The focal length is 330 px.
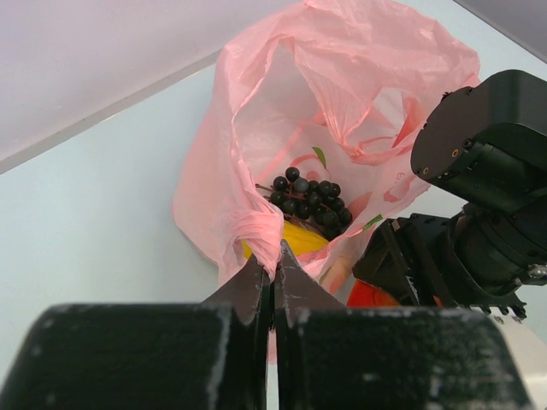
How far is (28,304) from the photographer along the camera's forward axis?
371 mm

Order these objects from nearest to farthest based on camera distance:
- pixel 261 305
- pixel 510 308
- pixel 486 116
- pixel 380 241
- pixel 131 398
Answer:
pixel 131 398, pixel 261 305, pixel 486 116, pixel 510 308, pixel 380 241

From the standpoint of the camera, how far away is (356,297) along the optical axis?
308 millimetres

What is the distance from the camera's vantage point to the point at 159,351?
0.101 feet

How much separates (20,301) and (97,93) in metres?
0.30

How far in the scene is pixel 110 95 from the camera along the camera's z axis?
50.5 cm

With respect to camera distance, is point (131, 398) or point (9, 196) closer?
point (131, 398)

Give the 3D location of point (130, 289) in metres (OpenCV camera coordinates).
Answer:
(-0.169, 0.101, 0.380)

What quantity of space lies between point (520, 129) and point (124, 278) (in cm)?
39.3

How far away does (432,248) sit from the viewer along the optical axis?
0.24 metres

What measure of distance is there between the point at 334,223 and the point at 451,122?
0.23 m

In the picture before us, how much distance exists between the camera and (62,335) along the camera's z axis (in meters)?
0.03

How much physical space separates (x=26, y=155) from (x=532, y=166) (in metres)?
0.57

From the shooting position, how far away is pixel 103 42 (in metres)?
0.44

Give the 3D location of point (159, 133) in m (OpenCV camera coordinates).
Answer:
(-0.168, -0.099, 0.476)

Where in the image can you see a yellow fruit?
[295, 240]

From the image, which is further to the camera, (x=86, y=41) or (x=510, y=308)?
(x=86, y=41)

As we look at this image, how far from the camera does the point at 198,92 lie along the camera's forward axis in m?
0.51

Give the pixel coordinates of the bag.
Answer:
(342, 95)
